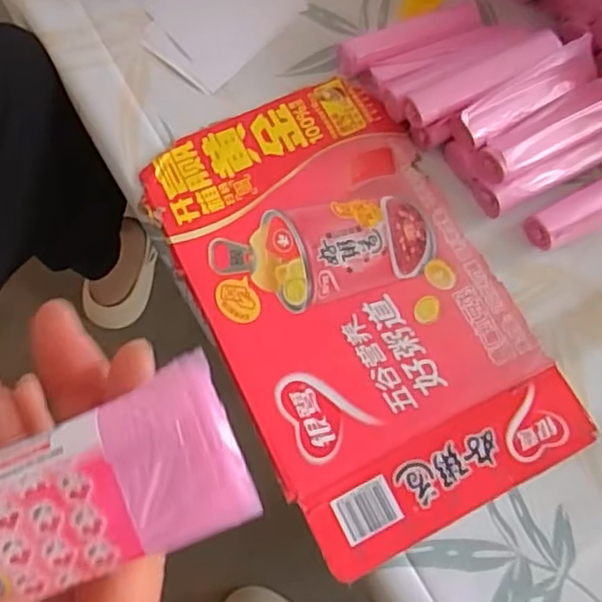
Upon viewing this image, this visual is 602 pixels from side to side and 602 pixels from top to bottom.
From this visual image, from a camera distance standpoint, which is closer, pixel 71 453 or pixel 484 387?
pixel 71 453

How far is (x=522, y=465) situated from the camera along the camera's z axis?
0.461 meters

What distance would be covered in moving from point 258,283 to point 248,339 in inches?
1.59

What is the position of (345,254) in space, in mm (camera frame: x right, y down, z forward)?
(32, -36, 487)

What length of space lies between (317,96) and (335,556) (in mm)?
327

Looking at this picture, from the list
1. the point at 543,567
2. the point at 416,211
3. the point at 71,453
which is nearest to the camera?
the point at 71,453

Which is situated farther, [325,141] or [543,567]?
[325,141]

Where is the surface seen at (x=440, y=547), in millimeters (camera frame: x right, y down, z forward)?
(84, 150, 446)

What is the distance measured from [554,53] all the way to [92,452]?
45.3cm

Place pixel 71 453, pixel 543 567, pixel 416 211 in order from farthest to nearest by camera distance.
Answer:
pixel 416 211, pixel 543 567, pixel 71 453

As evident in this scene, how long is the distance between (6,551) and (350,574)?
1.077ft

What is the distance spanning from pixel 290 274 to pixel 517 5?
0.314 m

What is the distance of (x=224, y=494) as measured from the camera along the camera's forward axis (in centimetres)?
14.3

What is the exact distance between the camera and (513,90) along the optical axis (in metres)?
0.476

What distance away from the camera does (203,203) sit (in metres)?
0.483

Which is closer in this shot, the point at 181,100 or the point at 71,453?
the point at 71,453

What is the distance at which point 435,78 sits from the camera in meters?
0.490

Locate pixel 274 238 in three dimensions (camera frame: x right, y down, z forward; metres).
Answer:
(-0.020, -0.047, 0.482)

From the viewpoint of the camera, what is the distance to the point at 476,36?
51.2 cm

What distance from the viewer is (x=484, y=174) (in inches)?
19.15

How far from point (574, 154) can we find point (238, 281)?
0.266m

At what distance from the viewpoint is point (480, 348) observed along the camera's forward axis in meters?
0.478

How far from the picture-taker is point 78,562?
0.140m
